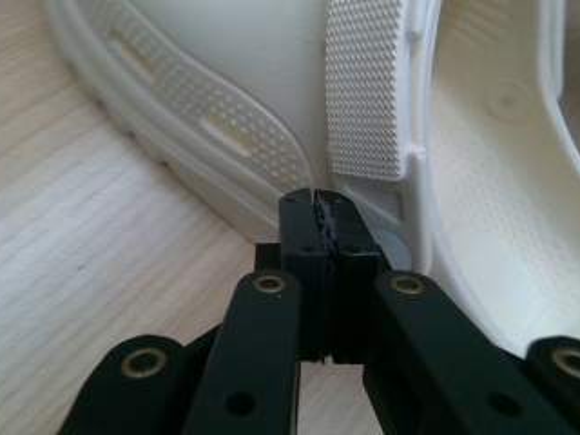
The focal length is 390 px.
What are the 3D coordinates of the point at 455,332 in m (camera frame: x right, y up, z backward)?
(0.026, -0.018, -0.063)

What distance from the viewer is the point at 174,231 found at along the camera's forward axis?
0.458 feet

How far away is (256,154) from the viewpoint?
116 mm

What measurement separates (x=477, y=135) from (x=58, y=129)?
0.586 ft

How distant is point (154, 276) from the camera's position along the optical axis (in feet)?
0.437

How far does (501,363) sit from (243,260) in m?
0.100

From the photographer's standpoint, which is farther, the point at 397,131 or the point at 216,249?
the point at 216,249

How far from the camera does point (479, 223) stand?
183mm

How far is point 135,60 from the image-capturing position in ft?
0.407

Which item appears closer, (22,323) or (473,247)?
(22,323)

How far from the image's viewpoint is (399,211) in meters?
0.096

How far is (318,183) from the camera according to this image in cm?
10.8

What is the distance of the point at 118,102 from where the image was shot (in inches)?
5.26

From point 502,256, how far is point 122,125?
0.171 metres

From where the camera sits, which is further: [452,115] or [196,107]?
[452,115]

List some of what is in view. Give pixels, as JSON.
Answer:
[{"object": "ribbed heel strap", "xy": [365, 93]}]

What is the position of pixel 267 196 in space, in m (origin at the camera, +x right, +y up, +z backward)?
(-0.007, 0.006, -0.120)

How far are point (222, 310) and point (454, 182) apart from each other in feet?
0.396
